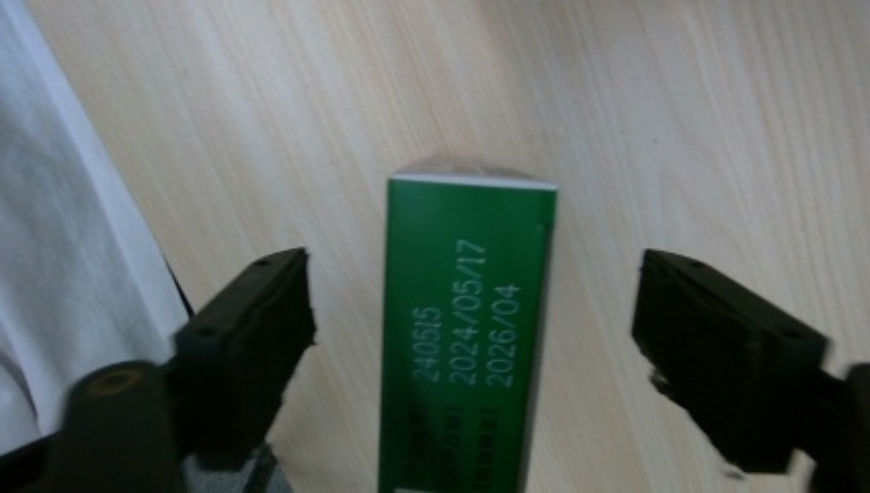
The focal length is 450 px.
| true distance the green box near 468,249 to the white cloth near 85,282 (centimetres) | 25.5 |
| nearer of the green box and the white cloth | green box |
